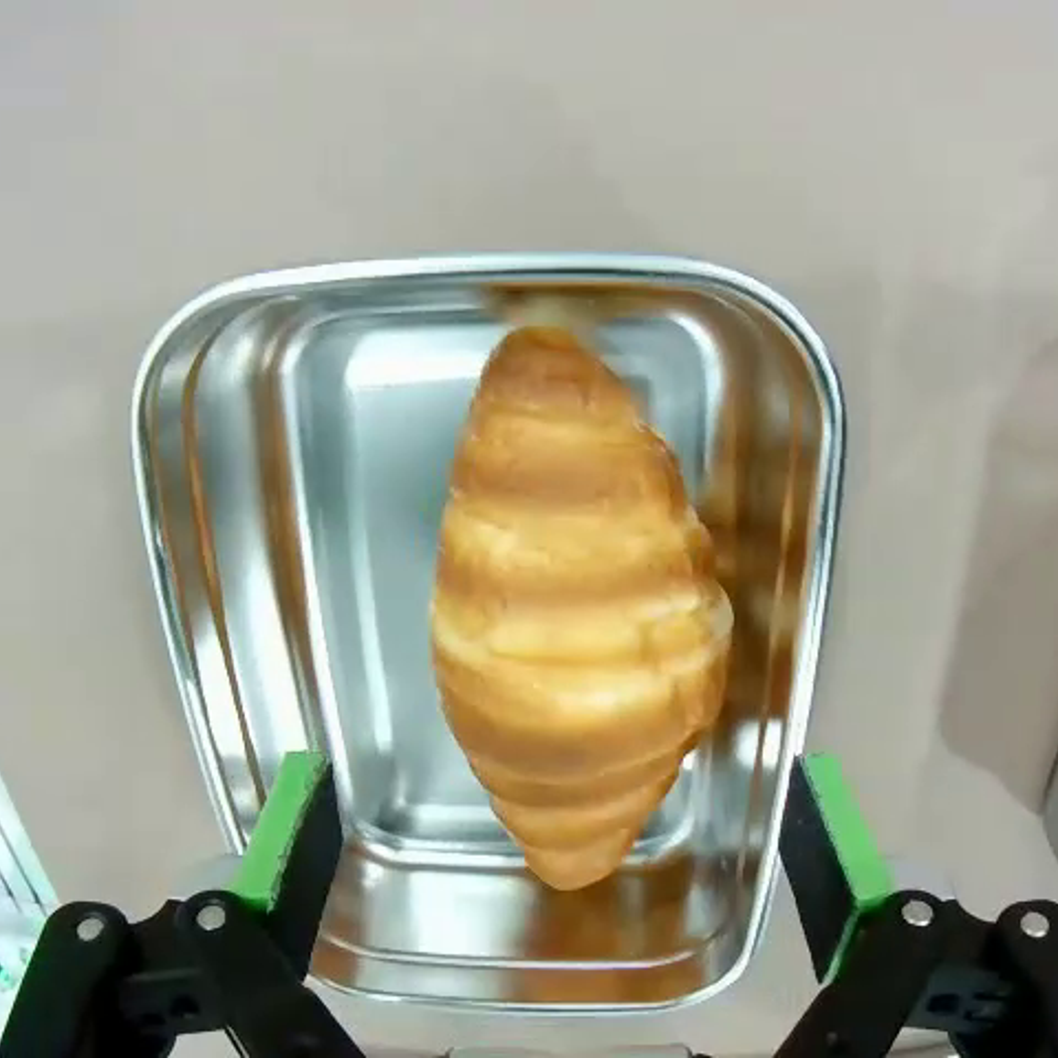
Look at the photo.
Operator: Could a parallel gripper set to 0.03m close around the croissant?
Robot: no
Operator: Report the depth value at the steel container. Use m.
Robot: approximately 0.159m
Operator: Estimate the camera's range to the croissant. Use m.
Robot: approximately 0.155m
